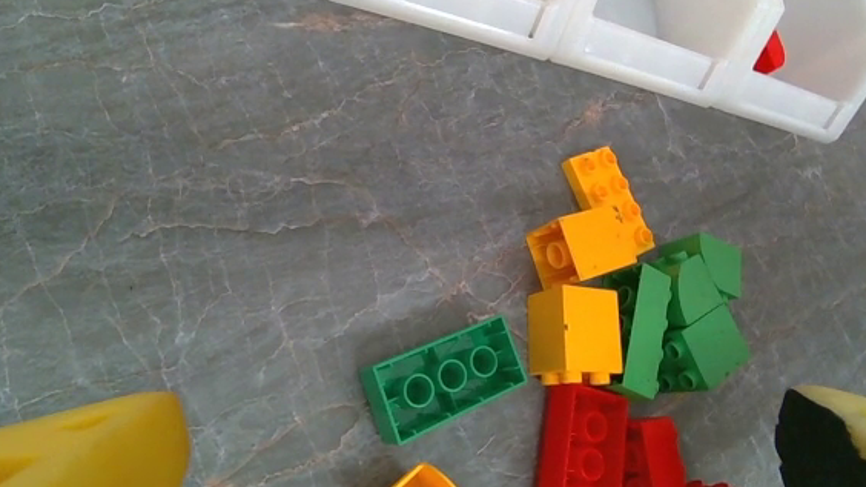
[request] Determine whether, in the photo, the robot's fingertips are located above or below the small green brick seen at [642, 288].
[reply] below
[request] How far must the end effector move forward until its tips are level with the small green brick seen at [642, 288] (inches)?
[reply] 7.1
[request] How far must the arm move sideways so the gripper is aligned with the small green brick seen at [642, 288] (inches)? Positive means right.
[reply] +3.2
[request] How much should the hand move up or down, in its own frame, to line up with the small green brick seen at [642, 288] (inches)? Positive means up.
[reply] -3.9
